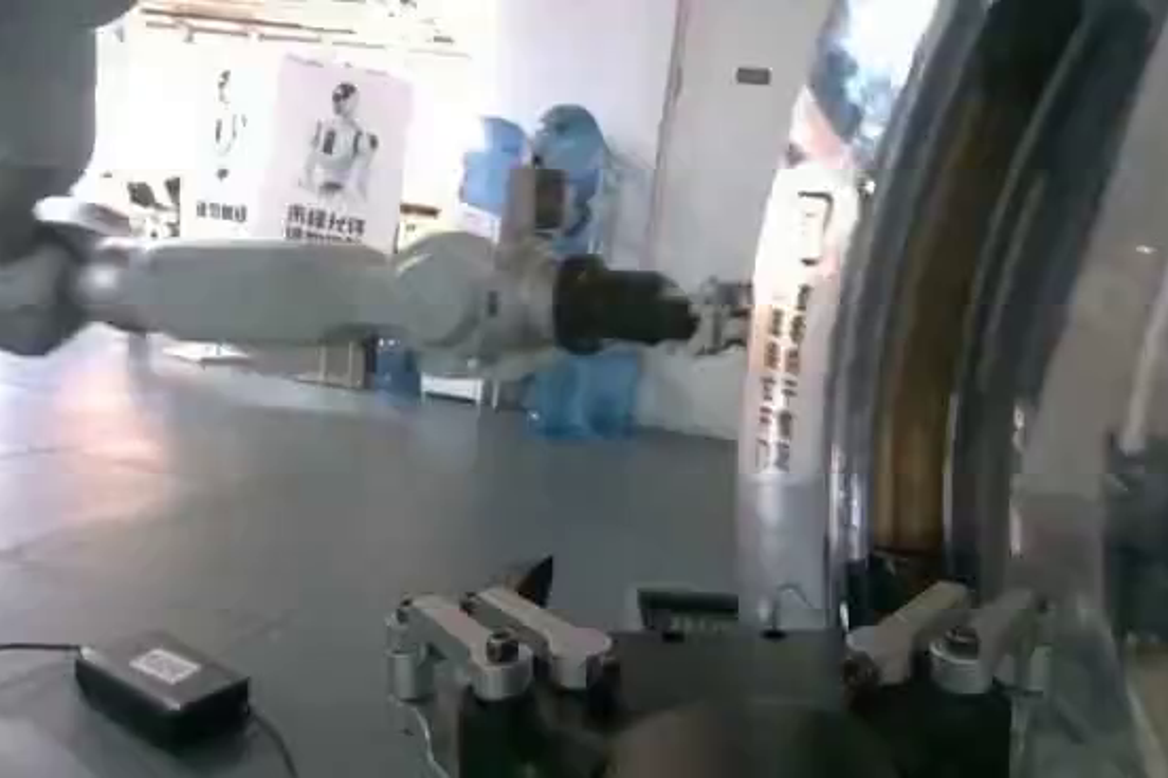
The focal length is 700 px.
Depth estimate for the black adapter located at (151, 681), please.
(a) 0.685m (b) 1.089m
(a)
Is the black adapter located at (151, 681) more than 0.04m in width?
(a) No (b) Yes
(b)
